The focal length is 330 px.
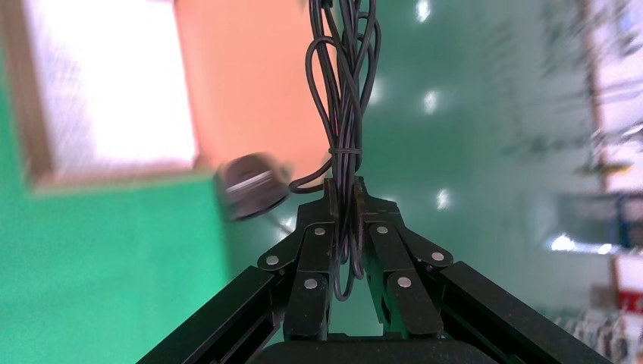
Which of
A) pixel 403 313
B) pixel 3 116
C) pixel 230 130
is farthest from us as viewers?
pixel 230 130

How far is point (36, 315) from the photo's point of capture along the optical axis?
30.8cm

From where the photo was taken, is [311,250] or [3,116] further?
[3,116]

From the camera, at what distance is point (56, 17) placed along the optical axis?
13.09 inches

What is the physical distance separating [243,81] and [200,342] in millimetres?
387

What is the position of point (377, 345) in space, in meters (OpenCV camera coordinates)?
(0.011, 0.033, 0.068)

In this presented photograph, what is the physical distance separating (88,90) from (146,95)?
5.7cm

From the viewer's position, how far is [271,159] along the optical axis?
43.5 cm

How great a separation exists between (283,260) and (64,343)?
34.8 centimetres

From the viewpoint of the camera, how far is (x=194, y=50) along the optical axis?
0.397 meters

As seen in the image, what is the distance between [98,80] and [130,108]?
40 mm

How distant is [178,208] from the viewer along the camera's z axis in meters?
0.396

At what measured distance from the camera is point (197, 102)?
0.408m

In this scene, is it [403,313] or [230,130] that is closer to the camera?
[403,313]

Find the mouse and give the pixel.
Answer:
(254, 186)

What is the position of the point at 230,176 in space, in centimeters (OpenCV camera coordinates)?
(-11.0, -1.1, 39.3)

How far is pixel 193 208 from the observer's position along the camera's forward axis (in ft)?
1.335

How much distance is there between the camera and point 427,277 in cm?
10.0
